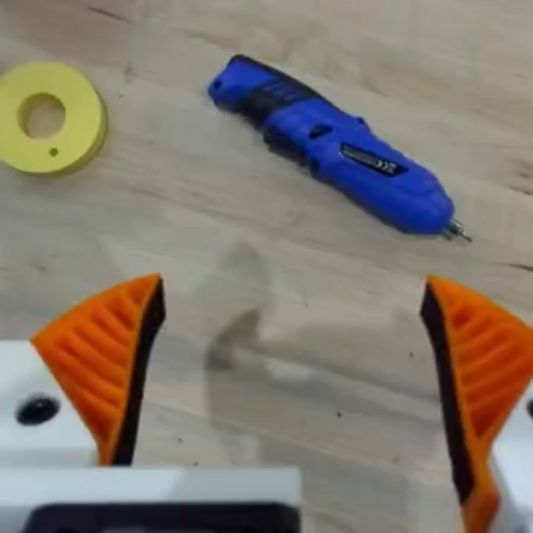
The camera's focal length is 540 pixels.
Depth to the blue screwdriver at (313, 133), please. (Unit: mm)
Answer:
approximately 398 millimeters
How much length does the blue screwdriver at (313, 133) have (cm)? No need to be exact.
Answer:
approximately 22 centimeters
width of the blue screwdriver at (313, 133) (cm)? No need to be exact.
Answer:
approximately 5 centimeters
